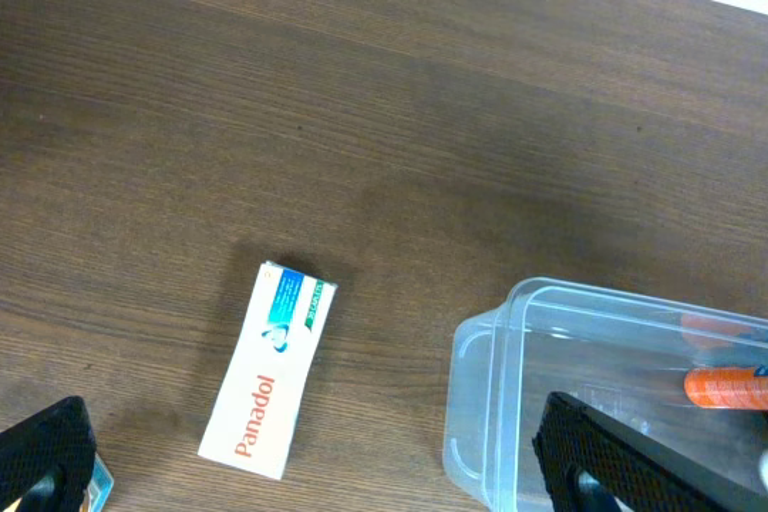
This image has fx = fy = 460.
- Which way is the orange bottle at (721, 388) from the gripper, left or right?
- right
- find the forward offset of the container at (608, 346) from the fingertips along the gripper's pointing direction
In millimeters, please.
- around 211 mm
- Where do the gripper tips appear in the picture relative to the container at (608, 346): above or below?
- below
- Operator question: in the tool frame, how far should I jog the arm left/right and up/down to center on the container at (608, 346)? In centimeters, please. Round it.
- right by 22 cm / down by 14 cm
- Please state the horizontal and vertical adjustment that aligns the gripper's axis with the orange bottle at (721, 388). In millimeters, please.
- right by 275 mm / down by 146 mm
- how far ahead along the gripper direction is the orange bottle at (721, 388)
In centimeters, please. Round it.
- around 17 cm
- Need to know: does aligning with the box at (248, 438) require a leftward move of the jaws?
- yes
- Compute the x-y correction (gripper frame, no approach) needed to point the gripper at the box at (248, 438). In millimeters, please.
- left by 42 mm / down by 143 mm
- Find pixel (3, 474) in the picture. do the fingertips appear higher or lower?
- higher
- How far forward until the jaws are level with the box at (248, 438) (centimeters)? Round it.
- around 13 cm
